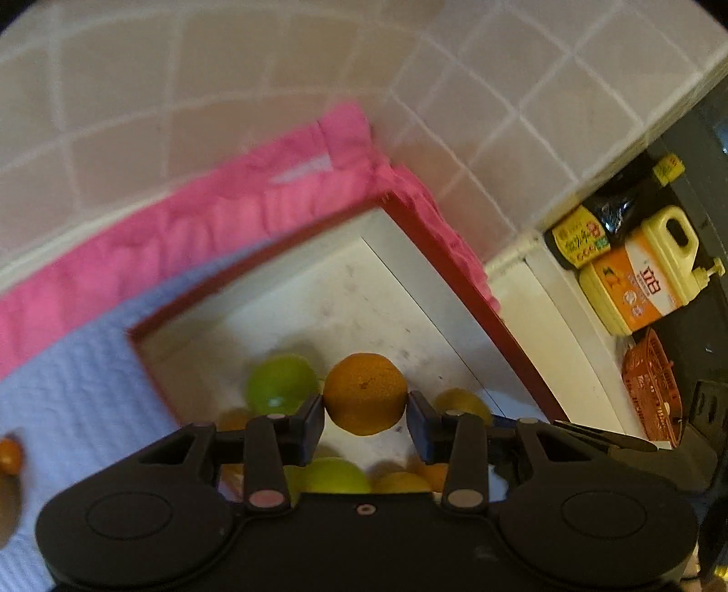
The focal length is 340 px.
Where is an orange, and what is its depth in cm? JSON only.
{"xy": [365, 389], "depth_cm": 13.8}
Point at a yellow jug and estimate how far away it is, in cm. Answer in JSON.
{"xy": [645, 278], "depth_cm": 37.4}
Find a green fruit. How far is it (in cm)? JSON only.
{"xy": [284, 381], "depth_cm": 18.5}
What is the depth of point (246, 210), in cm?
24.7
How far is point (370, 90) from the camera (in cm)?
26.9
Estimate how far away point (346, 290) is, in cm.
28.0
